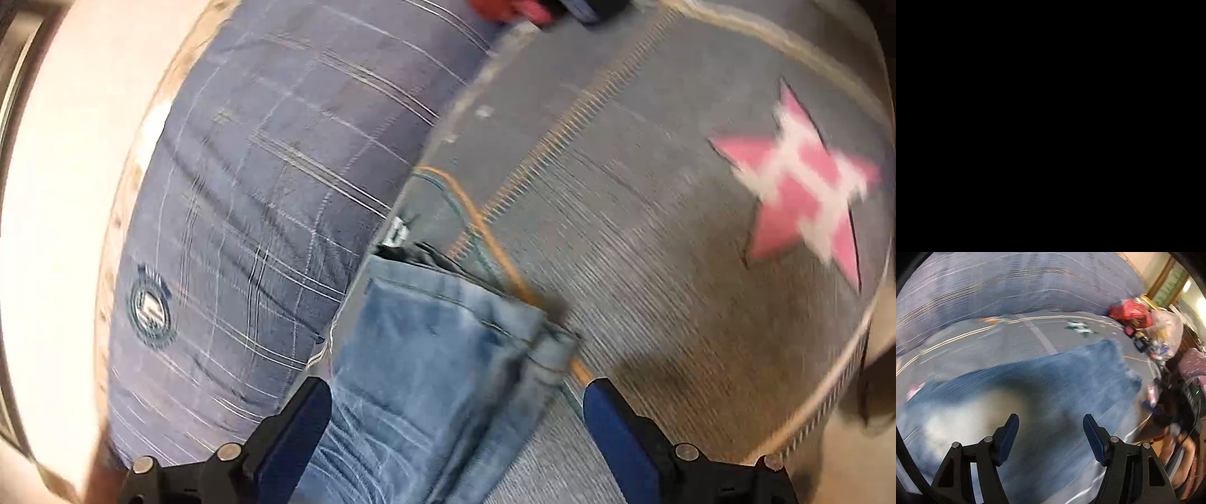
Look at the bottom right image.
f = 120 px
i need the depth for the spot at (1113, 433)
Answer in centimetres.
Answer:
~19.2 cm
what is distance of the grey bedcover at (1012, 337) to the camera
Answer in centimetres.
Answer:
~23.5 cm
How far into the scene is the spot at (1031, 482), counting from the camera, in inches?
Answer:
~4.7 in
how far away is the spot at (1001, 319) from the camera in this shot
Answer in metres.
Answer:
~0.276 m
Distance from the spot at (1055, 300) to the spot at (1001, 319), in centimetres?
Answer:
~22.0 cm
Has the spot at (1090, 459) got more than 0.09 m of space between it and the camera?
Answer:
yes
